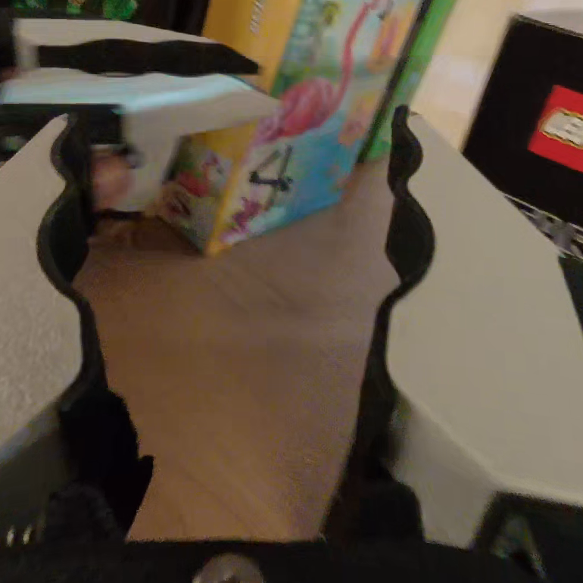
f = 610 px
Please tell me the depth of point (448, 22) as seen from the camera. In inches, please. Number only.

27.6

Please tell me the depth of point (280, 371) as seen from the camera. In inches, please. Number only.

16.3

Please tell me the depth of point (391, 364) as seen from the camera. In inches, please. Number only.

3.1

